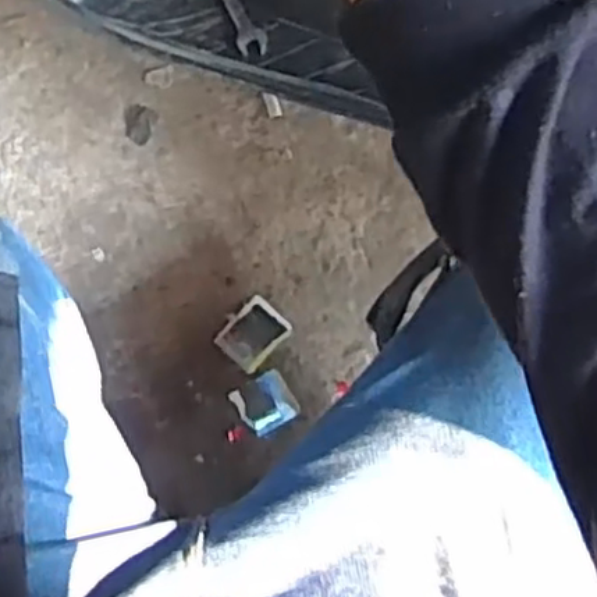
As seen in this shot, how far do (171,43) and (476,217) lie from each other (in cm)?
33.7

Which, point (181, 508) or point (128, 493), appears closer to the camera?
point (128, 493)

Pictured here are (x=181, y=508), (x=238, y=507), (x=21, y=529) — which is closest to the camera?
(x=21, y=529)

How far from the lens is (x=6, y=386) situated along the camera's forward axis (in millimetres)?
555

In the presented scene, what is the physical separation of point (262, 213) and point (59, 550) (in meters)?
0.402

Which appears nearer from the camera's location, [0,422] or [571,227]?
[571,227]

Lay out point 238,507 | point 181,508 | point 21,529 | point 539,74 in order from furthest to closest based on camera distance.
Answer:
point 181,508
point 238,507
point 21,529
point 539,74

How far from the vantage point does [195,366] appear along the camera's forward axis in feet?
2.726

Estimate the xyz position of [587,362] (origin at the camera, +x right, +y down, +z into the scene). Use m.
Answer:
(0.098, 0.022, 0.326)

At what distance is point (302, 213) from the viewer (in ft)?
2.796

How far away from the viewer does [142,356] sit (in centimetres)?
82.3

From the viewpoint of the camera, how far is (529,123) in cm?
29.7

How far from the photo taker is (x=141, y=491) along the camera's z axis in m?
0.598

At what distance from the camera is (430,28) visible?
0.984 ft

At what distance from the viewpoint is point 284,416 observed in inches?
32.28

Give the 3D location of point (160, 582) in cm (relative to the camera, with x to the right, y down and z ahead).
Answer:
(-8.1, 16.8, 54.0)

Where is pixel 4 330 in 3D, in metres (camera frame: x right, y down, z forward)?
(-0.184, 0.020, 0.566)

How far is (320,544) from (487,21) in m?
0.358

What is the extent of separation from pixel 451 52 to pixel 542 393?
0.127 metres

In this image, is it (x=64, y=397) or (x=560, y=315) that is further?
(x=64, y=397)

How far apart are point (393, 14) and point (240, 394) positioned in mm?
560

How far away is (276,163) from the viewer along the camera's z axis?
854 millimetres

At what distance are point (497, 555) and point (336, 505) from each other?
0.100m
